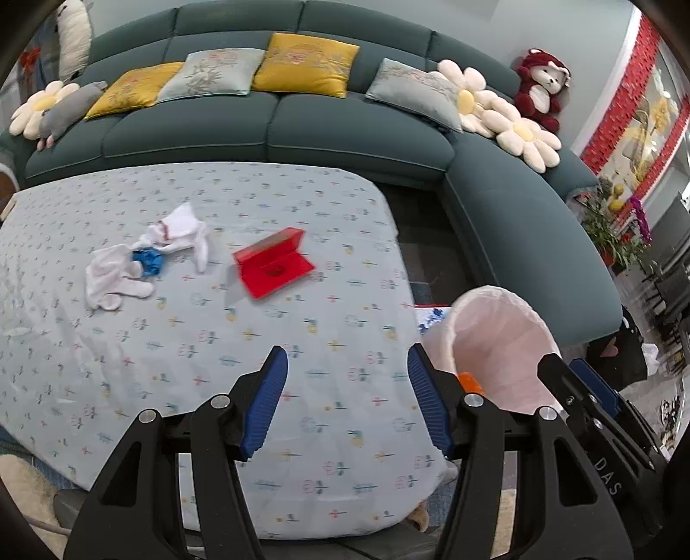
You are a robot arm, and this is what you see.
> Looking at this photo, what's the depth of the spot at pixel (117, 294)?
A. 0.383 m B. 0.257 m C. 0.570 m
B
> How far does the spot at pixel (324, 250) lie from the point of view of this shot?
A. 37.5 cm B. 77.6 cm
A
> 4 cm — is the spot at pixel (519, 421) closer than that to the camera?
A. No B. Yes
A
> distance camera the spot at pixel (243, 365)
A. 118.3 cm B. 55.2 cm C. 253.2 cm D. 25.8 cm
D
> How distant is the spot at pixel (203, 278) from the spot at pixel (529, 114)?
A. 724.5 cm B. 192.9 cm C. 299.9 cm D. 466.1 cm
B
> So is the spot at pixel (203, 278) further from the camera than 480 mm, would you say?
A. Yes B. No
B
